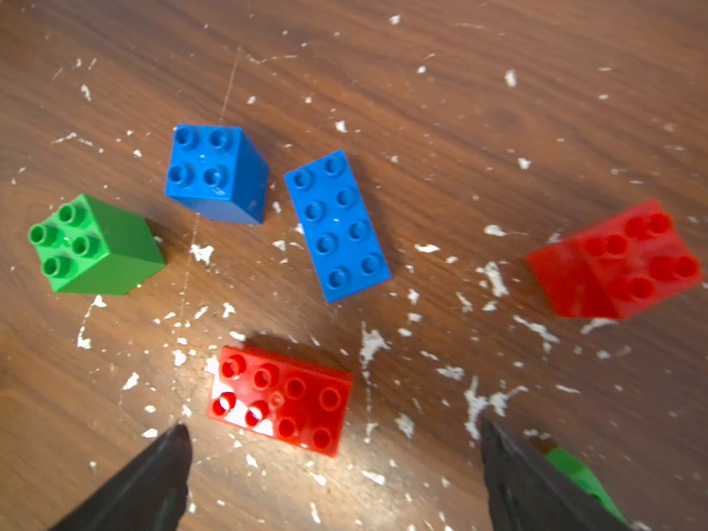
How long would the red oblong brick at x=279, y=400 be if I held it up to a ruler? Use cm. Looks like 6.5 centimetres.
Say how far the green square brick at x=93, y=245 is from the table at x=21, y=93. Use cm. The distance is about 15.7 centimetres.
